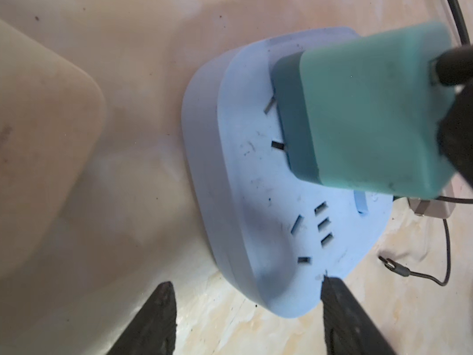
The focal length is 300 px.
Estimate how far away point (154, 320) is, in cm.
7.5
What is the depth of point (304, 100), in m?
0.091
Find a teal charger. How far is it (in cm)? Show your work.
Location: (362, 103)
Endpoints: (357, 39), (385, 192)
Apparent size = sqrt((385 - 357)^2 + (192 - 39)^2) = 156 px
Actual size ≈ 3.8 cm
Distance from the camera = focal length * actual size / apparent size = 300 * 3.8 / 156 = 7.3 cm
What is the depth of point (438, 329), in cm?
26.2
